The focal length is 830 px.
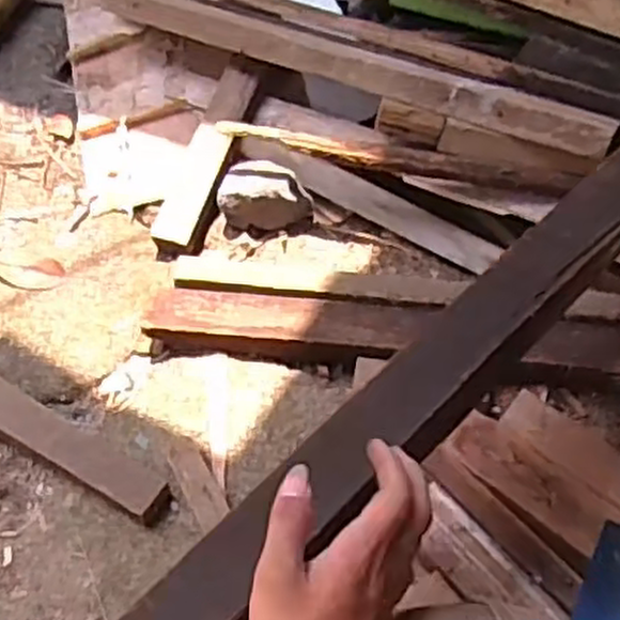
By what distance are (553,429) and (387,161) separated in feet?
1.219

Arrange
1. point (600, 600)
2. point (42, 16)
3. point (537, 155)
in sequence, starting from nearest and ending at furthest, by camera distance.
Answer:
point (600, 600)
point (537, 155)
point (42, 16)

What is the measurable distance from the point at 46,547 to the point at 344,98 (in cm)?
70.8

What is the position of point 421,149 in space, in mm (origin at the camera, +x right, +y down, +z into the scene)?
(139, -202, 1048)

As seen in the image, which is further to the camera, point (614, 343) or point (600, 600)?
point (614, 343)

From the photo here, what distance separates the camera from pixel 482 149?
1.030m

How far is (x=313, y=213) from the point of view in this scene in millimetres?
1118

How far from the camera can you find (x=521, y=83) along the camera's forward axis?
3.564ft

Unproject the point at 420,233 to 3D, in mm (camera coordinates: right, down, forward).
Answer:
(144, -100, 1091)

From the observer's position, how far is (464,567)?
788mm

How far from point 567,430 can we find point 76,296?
0.611 metres

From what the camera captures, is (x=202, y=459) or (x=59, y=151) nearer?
(x=202, y=459)

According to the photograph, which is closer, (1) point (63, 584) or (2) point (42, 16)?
(1) point (63, 584)

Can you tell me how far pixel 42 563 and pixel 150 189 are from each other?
0.532 m

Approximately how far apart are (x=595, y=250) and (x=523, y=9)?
2.001ft

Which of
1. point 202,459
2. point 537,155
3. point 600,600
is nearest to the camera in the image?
point 600,600

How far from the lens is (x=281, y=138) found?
40.73 inches

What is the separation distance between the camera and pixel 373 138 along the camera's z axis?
1.095 metres

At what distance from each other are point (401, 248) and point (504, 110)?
213 mm

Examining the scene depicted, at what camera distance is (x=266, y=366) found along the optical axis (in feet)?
3.195

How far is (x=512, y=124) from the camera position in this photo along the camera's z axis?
39.89 inches

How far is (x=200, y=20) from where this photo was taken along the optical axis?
3.696 feet

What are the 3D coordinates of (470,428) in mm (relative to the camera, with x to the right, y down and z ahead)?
(169, 125, 880)
